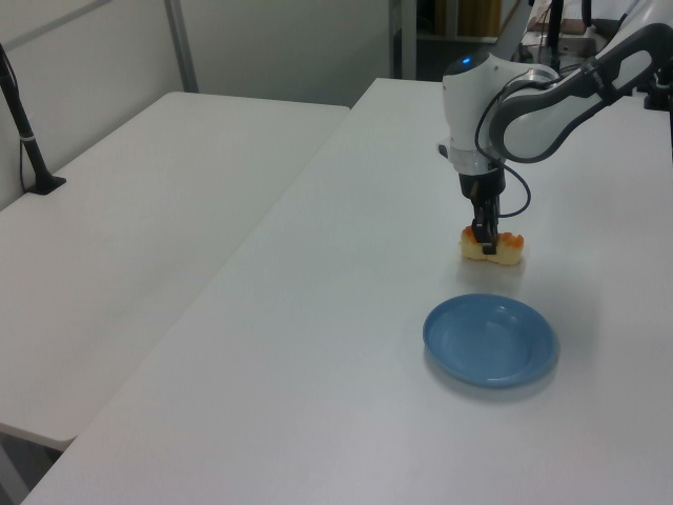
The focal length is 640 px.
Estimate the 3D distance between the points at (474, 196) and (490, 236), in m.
0.078
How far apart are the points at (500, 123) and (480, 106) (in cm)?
8.2
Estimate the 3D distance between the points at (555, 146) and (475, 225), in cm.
21.9
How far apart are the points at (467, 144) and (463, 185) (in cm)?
9.2
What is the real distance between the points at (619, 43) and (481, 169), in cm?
28.3
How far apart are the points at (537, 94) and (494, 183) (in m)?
0.204
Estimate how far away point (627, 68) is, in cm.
82.3
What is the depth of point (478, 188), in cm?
106.2
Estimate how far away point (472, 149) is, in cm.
101.3
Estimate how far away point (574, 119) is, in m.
0.869
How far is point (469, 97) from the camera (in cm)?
96.3
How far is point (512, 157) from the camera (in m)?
0.918
